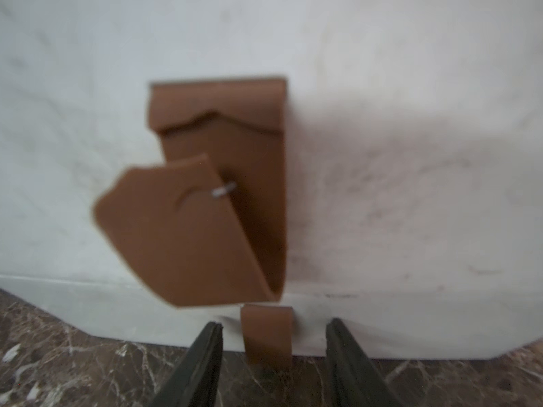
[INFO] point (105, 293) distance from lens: 89mm.
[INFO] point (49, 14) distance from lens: 34mm.
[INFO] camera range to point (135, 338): 133mm.
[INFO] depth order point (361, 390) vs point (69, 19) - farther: Point (361, 390).
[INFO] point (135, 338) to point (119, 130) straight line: 135mm.
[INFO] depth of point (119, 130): 43mm.
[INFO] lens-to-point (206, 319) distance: 100mm.
